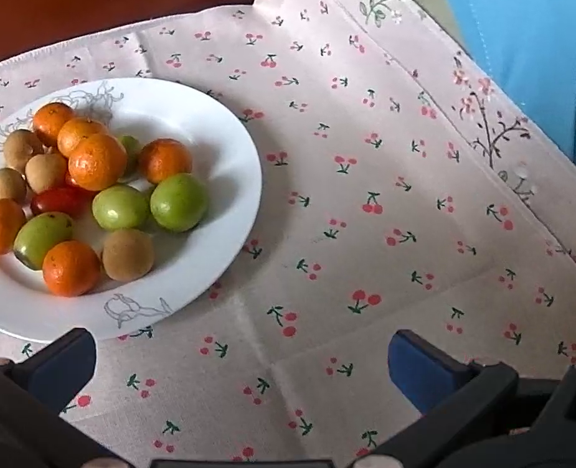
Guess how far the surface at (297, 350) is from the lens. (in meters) 0.219 meters from the camera.
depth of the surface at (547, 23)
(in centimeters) It's 16.9 centimeters away.
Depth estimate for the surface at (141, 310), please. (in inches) That's 8.4 inches.
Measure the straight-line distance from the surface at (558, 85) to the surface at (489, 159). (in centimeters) My estimate is 6.2 centimeters.
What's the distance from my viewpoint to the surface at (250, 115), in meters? About 0.316 meters.
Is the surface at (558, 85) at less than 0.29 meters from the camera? yes
